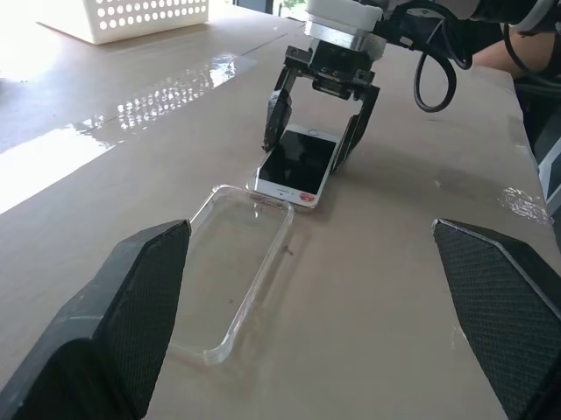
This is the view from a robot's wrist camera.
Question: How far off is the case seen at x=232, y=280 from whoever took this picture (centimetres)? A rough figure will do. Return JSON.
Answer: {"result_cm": 20}

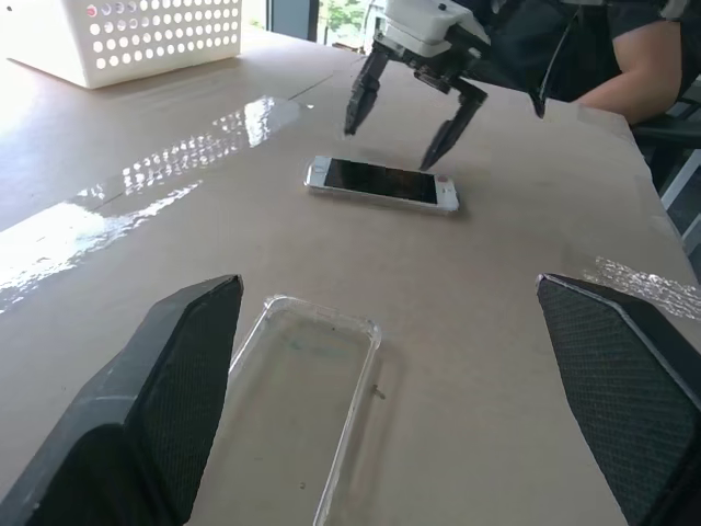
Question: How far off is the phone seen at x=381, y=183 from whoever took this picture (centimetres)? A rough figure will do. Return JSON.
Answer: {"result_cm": 34}

